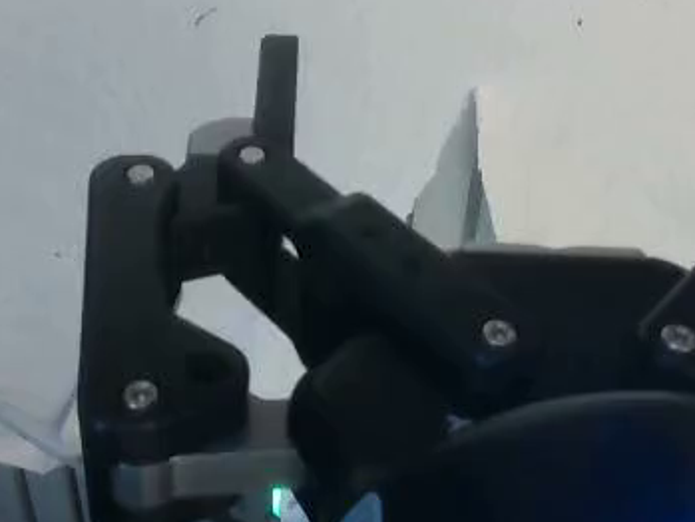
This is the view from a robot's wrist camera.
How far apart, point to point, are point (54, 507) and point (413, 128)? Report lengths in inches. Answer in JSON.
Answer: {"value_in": 18.7}
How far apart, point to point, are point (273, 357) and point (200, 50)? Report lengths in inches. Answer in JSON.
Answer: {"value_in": 9.9}
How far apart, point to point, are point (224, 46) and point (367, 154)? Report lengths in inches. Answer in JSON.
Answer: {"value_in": 4.2}
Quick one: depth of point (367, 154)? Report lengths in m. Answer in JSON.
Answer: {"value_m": 0.693}
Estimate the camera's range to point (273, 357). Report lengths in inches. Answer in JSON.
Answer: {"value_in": 32.2}
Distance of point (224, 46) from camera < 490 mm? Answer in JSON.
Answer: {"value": false}
